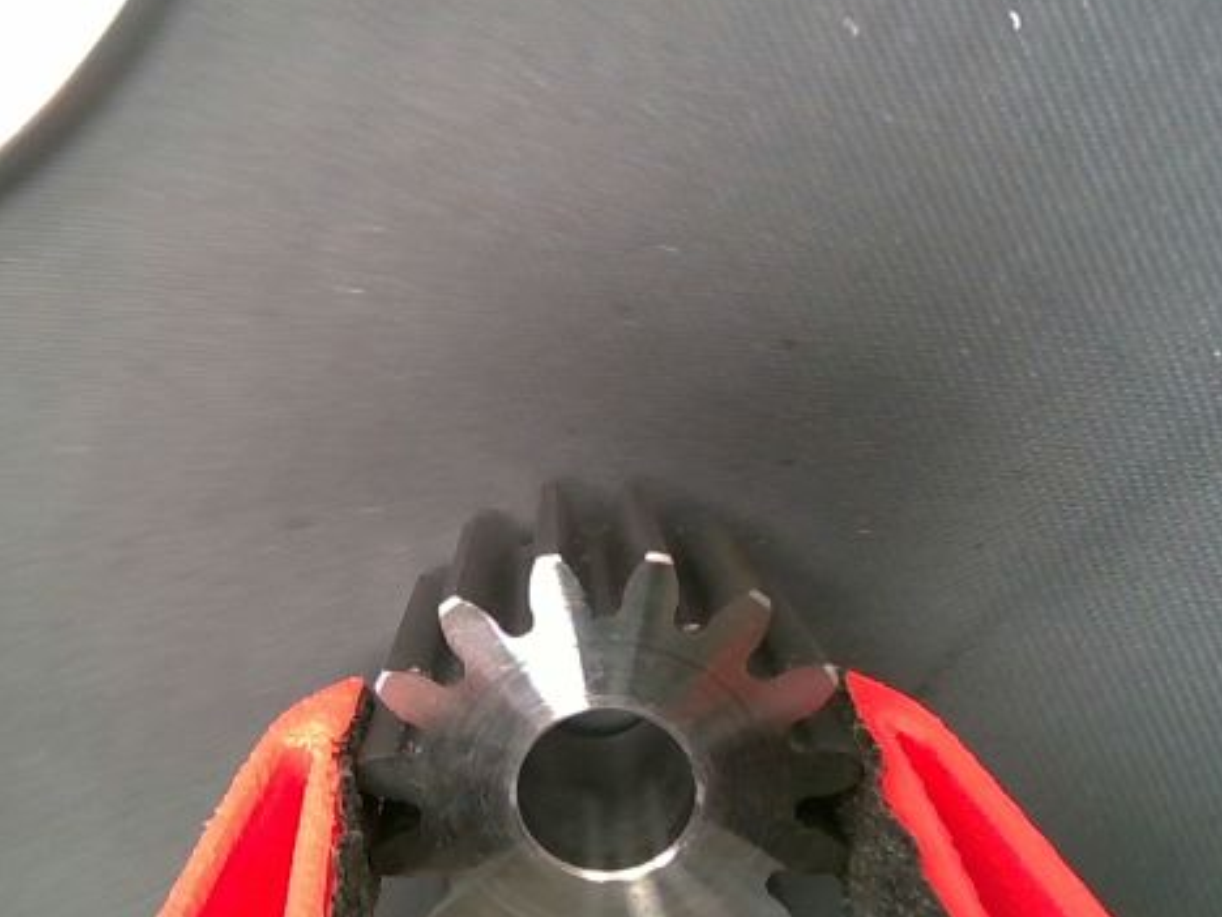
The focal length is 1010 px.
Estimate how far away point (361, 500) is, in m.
0.112
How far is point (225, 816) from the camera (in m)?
0.076
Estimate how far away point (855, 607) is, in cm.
11.1
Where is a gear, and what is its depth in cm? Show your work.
Position in the image: (599, 772)
Endpoints: (381, 701), (823, 796)
Size in pixels = √((823 - 381)² + (796 - 701)²) = 452 px
Physical size ≈ 3.7 cm
Distance = focal length · physical size / size in pixels = 1010 · 3.7 / 452 = 8.3 cm
